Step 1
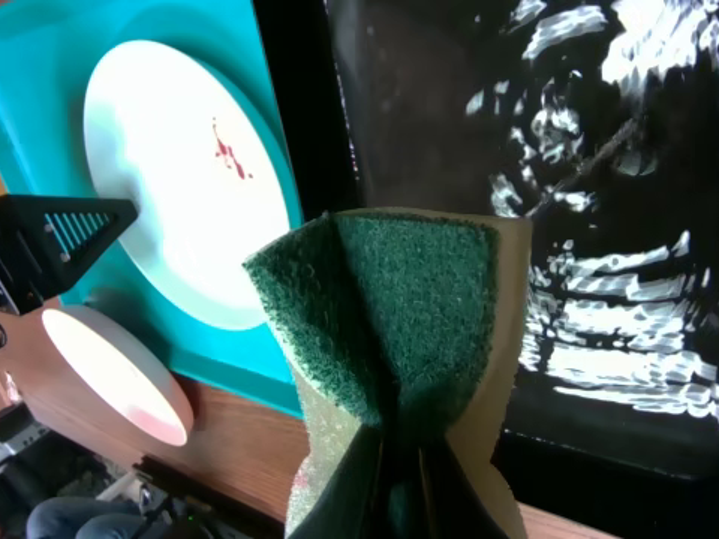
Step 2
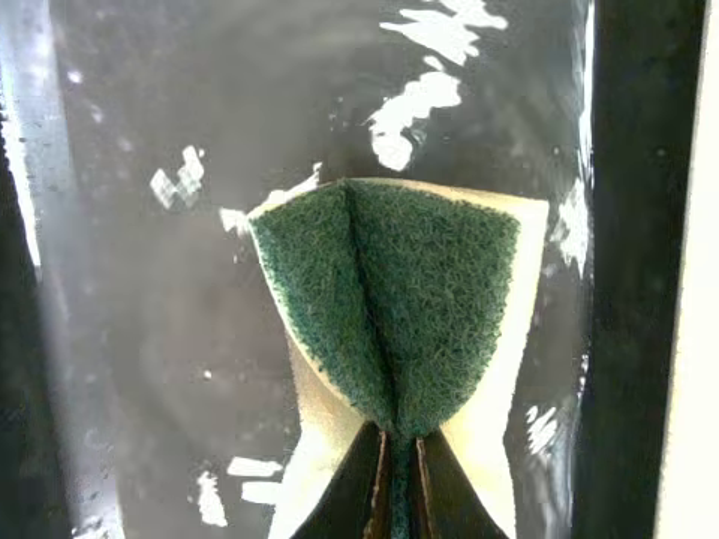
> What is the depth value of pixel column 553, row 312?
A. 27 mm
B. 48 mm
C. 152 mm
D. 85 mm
C.
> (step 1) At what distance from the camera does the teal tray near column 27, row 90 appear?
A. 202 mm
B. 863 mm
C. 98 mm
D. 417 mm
D.
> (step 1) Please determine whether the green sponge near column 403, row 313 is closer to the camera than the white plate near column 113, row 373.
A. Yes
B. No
A.
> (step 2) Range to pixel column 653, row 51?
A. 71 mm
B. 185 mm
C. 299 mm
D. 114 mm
D.
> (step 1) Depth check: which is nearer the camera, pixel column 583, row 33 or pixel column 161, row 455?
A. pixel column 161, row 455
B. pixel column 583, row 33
B.
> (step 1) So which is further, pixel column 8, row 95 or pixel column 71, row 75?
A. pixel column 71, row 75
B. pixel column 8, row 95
B.
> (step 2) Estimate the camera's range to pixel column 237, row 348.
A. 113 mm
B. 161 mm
B.
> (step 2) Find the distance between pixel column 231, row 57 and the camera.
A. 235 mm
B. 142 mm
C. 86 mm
B.
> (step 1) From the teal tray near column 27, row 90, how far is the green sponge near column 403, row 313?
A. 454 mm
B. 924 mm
A.
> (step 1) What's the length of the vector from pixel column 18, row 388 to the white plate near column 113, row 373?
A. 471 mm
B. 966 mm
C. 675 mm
A.
